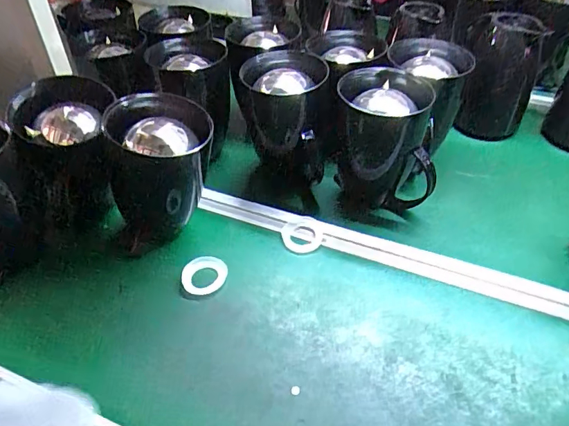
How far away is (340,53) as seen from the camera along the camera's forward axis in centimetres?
76.0

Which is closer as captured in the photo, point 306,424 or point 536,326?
point 306,424

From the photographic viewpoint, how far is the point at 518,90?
2.786 ft

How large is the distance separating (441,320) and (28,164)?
0.542 meters

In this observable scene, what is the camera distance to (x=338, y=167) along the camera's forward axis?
73.0 cm

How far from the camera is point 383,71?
688 millimetres

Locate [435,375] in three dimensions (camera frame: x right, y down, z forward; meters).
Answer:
(0.170, 0.184, 0.514)

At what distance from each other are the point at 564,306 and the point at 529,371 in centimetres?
11.2

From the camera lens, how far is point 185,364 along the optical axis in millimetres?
532

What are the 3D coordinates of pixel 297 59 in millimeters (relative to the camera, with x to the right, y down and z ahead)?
(21, -241, 717)

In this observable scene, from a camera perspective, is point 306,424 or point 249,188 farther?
point 249,188

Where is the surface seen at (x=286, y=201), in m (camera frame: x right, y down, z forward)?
(0.003, -0.020, 0.803)

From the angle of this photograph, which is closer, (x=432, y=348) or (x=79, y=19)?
(x=432, y=348)

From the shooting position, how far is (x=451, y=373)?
516mm

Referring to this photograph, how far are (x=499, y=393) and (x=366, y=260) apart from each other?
0.232 m

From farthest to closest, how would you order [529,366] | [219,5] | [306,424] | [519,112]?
[219,5], [519,112], [529,366], [306,424]

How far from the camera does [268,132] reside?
0.711m

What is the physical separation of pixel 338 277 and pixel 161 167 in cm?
27.4

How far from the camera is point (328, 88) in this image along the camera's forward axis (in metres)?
0.639

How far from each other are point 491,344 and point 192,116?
1.497ft

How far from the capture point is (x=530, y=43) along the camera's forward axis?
787mm

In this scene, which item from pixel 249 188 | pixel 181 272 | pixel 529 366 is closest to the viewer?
pixel 529 366

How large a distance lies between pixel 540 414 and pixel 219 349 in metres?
0.357
